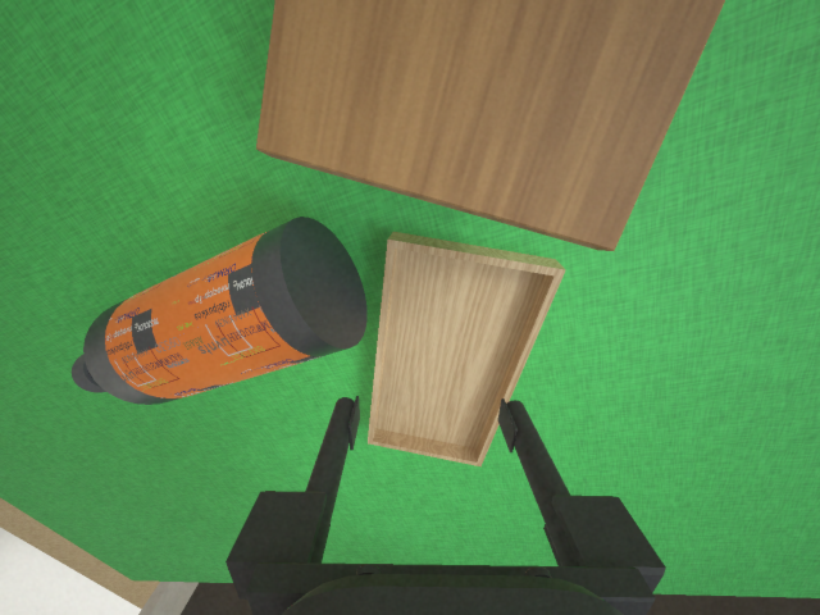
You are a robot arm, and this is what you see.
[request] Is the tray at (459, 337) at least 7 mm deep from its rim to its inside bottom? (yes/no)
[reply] yes
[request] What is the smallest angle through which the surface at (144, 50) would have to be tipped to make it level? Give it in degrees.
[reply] 0
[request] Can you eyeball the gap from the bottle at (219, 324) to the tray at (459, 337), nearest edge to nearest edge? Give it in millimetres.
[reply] 7
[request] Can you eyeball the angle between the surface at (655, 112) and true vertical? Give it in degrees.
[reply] 74
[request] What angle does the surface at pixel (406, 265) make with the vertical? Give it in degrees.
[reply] 90
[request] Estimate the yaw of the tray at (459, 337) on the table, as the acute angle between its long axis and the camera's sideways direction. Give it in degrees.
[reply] 82
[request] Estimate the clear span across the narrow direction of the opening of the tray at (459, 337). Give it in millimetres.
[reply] 82
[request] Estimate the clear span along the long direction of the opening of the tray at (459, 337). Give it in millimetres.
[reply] 156
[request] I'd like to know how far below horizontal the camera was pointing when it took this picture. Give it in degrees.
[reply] 60
